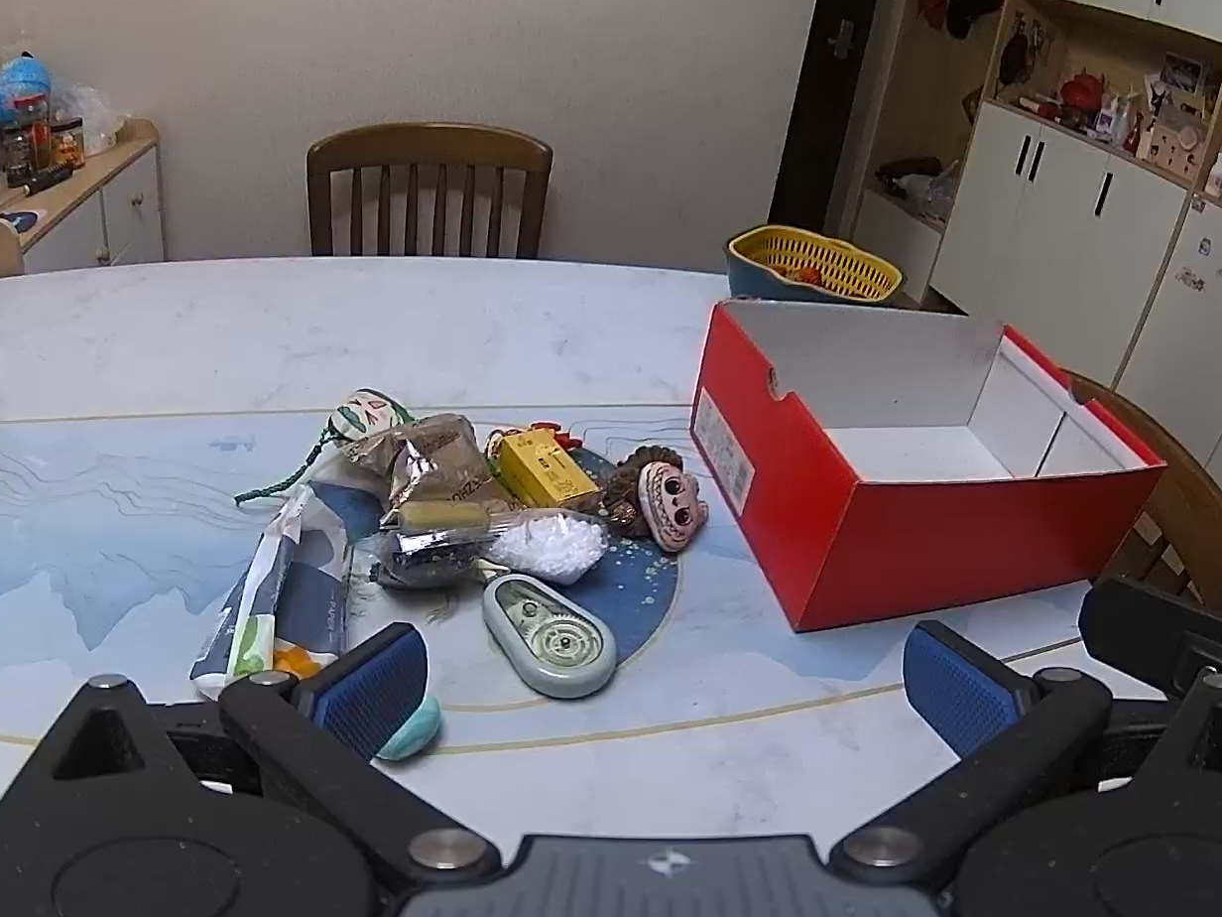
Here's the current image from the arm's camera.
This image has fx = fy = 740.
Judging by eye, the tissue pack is 302 mm from the camera.
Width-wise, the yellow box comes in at 42 mm.
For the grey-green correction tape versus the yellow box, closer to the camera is the grey-green correction tape.
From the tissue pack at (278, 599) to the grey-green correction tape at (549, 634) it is 137 mm.
